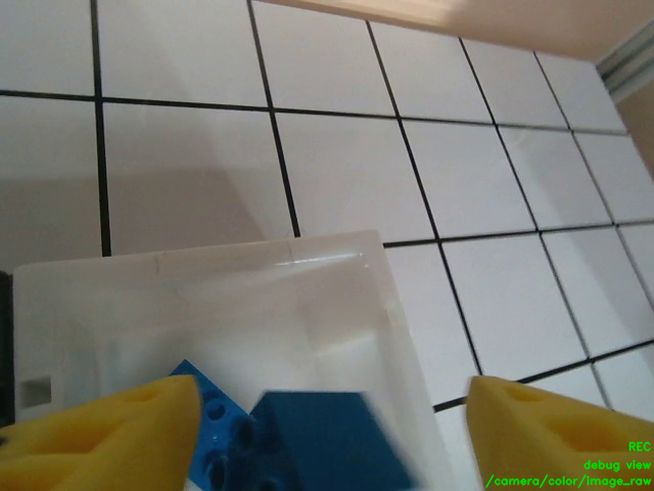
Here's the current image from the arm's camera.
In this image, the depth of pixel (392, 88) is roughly 0.315 meters.
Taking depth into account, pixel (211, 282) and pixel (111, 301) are 0.031 meters apart.
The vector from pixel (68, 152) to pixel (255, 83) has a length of 0.121 meters.
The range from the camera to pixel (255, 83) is 0.267 meters.
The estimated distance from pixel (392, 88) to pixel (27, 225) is 0.257 meters.
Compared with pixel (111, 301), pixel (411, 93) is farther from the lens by 0.196 meters.
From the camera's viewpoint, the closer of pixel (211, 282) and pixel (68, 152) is pixel (211, 282).
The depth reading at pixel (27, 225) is 0.187 meters.
